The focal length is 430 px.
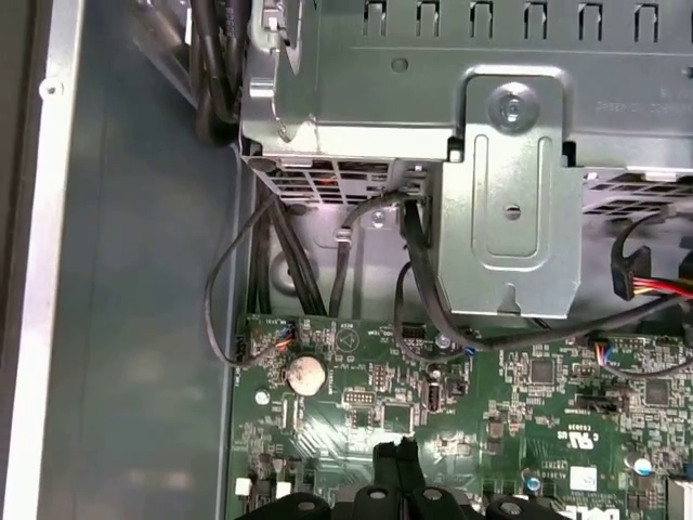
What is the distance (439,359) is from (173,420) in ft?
0.427

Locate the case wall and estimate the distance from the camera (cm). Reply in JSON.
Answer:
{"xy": [130, 271], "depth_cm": 12.8}

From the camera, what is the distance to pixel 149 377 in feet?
0.475

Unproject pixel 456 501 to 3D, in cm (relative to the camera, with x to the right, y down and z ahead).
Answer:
(2.8, 5.9, 10.6)

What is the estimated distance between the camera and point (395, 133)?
149 mm

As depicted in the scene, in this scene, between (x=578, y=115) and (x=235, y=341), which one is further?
(x=235, y=341)

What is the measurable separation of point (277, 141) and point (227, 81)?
0.083 feet

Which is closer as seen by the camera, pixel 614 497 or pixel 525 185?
pixel 525 185

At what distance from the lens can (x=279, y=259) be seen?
24.4cm

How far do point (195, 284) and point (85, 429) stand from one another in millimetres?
77

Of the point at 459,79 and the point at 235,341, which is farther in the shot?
the point at 235,341

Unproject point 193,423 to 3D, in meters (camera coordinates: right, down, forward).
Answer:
(-0.066, 0.068, 0.186)

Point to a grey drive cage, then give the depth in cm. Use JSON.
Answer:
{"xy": [510, 184], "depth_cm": 14.6}

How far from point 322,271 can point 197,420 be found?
10.1 centimetres

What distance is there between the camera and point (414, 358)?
224 mm

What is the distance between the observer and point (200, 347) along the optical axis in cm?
19.0

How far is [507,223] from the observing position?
145 millimetres

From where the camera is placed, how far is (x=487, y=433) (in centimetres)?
22.3

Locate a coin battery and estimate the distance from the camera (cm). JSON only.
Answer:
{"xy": [306, 374], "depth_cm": 22.1}

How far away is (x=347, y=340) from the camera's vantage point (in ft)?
0.744
